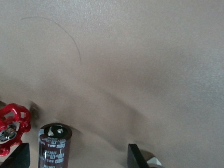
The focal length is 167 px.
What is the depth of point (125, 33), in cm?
12.8
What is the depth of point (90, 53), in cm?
13.9
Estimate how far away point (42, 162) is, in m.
0.15
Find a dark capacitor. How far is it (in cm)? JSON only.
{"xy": [54, 157], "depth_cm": 14.5}
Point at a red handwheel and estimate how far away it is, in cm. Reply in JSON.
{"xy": [2, 128], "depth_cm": 13.2}
